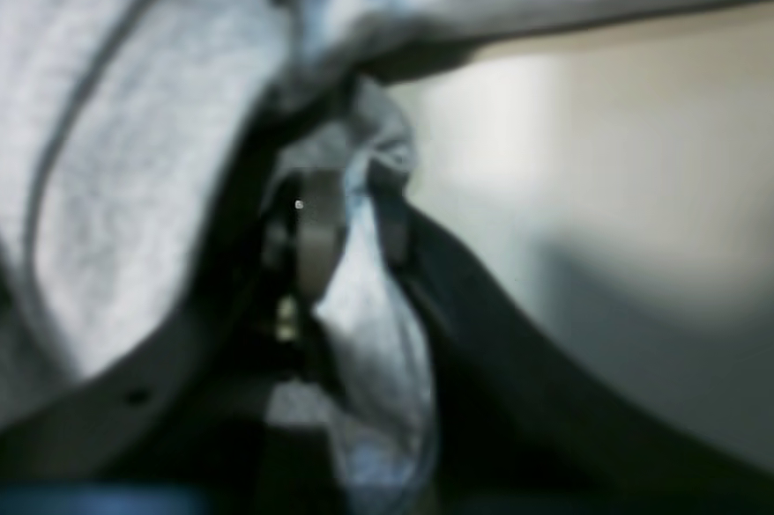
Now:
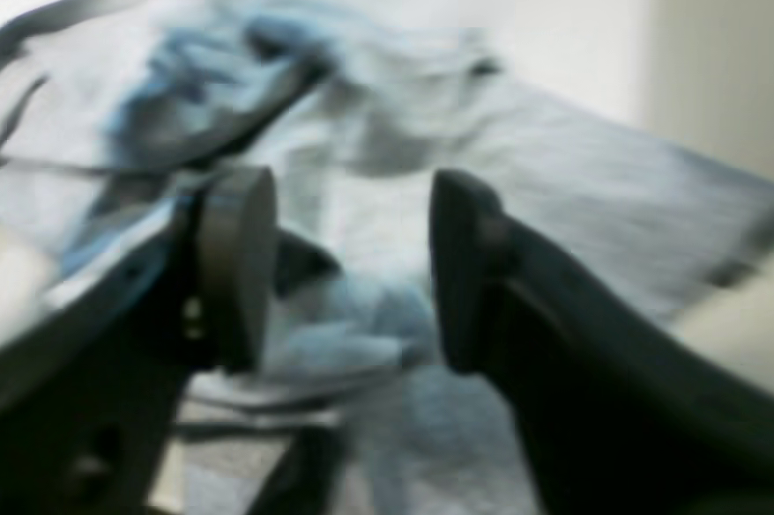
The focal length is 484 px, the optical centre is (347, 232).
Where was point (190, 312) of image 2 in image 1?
on the gripper
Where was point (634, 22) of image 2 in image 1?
[522, 113]
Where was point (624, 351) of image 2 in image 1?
on the gripper
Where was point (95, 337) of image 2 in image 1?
on the gripper
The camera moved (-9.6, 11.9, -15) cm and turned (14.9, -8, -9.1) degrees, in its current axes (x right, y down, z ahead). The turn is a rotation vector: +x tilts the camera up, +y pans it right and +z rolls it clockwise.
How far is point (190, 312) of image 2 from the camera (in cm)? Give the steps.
Same point in image 1: it moves with the camera, so can't triangulate
Depth ≈ 8.9 cm
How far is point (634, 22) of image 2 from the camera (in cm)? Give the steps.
Same point in image 1: (522, 113)
Lens distortion: small
With the camera's turn undone = (522, 113) rotated by (-14.9, 8, 9.1) degrees = (606, 273)
Shift in y = 273 - 22 = 251 px
Pixels from centre = 273 - 232 = 41 px
Depth = (focal length * move down - pixels from centre * move ahead) / shift = (484 * 11.9 - 41 * (-15)) / 251 = (5759.6 - (-615)) / 251 = 6374.6 / 251 = 25.4 cm
